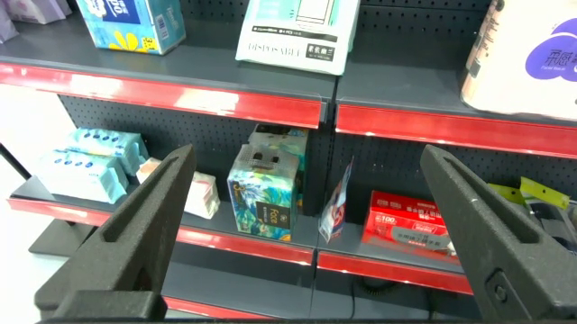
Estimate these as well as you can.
check: width of the light blue pack @ x=77, y=175 < 6 centimeters?
(A) No (B) Yes
A
What's the z-distance of the red box @ x=406, y=221 from the camera?
(A) 63.2 centimeters (B) 124.1 centimeters
A
Now find how far the red box @ x=406, y=221 is from the teal box @ x=132, y=25.
(A) 42.5 centimeters (B) 144.4 centimeters (C) 63.9 centimeters (D) 96.1 centimeters
C
